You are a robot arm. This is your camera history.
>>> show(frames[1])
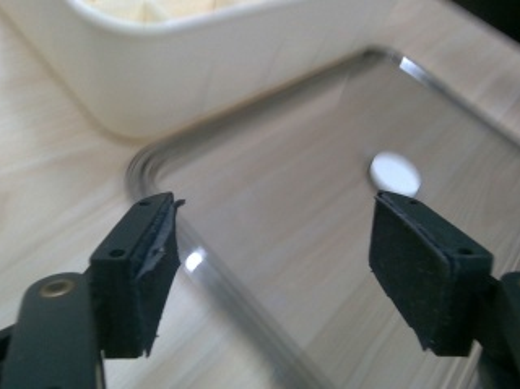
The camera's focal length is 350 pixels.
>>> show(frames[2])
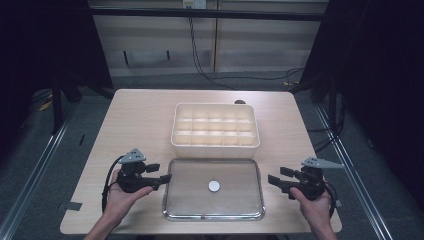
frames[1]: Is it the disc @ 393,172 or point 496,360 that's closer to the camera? Point 496,360
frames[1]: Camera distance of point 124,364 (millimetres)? About 141 mm
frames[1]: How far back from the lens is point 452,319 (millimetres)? About 72 mm
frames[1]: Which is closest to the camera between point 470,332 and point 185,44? Point 470,332
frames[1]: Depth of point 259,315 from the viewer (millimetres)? About 168 mm
